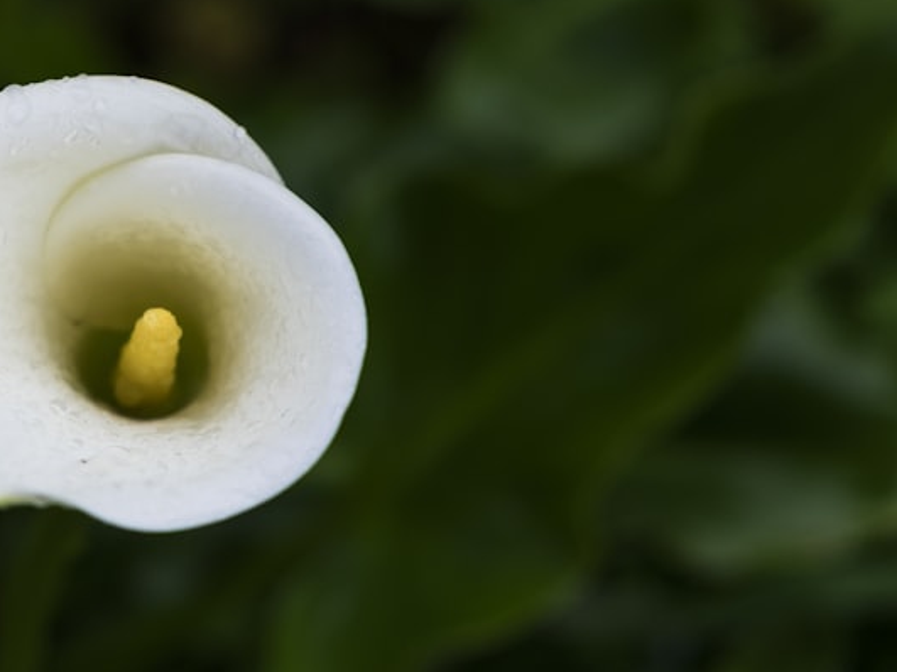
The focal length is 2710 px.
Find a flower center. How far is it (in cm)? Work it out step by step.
Position in the image: (149, 362)
Edge pixels: (135, 409), (163, 309)
Size in the image = sqrt((163 - 135)**2 + (409 - 309)**2) = 104 px
Physical size ~ 2.1 cm
Distance = focal length * physical size / size in the image = 2710 * 2.1 / 104 = 54.7 cm
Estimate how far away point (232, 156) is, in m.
0.523
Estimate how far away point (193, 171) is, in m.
0.518
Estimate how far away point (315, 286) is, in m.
0.504
